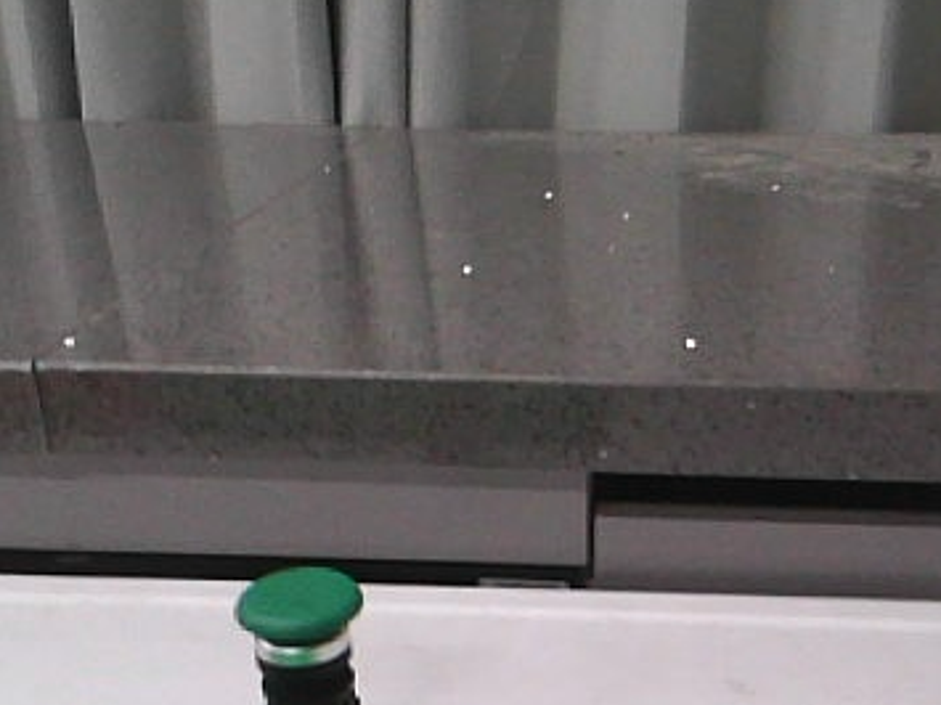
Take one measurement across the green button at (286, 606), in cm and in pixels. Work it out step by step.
Real size ≈ 3.7 cm
Edge pixels: (237, 606), (361, 606)
Size in the image = 361 − 237 = 124 px
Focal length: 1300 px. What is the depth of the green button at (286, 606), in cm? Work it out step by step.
Distance = focal length × real size ÷ size in the image = 1300 × 3.7 ÷ 124 = 38.8 cm
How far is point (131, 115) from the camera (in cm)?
104.3
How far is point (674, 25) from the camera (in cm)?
97.3
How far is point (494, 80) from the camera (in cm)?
101.3
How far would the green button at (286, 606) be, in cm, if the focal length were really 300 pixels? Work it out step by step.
Distance = focal length × real size ÷ size in the image = 300 × 3.7 ÷ 124 = 9.0 cm
